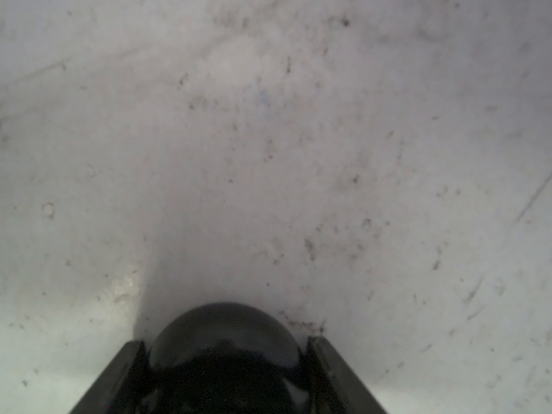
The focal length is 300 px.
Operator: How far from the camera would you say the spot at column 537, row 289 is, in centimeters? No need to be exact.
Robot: 11
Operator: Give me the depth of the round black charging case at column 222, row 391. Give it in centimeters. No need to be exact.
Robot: 8
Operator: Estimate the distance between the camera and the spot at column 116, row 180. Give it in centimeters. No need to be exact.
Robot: 8
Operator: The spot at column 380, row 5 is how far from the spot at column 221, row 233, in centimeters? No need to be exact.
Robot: 7
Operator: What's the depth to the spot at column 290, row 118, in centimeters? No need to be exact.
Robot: 8
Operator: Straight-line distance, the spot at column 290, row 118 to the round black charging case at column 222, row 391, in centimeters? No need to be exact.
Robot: 7
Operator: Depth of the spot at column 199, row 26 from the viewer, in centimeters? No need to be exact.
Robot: 7
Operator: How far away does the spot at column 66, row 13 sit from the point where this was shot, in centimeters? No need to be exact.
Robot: 6
